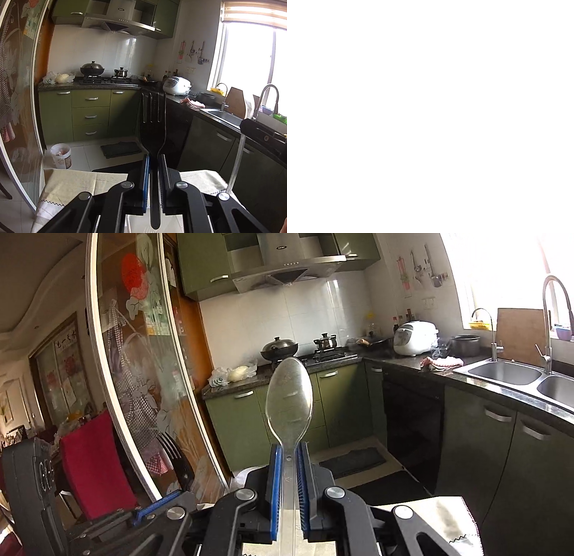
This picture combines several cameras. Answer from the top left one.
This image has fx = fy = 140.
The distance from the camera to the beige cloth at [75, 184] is 31.8 cm.
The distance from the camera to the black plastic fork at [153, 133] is 12.8 cm.
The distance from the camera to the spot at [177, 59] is 187.7 cm.
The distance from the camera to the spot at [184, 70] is 176.8 cm.
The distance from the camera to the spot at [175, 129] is 122.7 cm.
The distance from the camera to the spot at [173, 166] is 127.7 cm.
